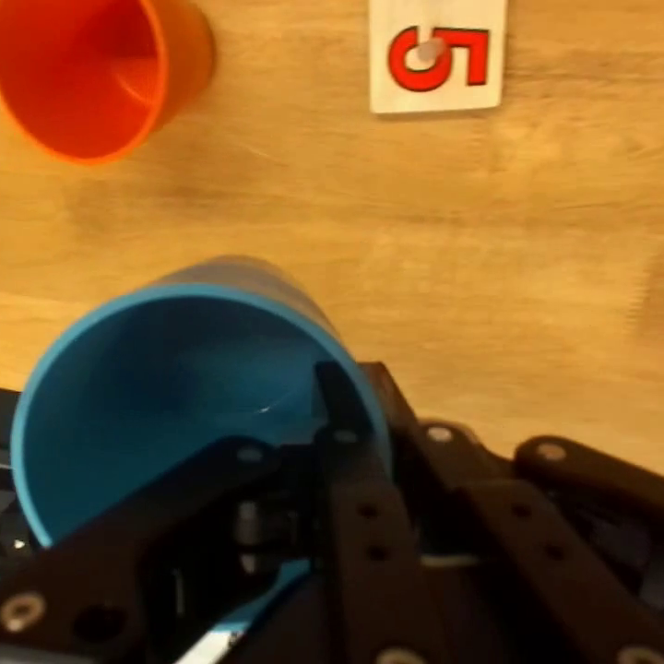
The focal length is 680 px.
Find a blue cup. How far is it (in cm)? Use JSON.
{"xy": [177, 372], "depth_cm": 20.6}
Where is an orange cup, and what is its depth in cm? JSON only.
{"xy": [100, 61], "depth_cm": 33.4}
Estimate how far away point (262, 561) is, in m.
0.12
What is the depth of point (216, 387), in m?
0.21
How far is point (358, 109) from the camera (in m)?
0.32
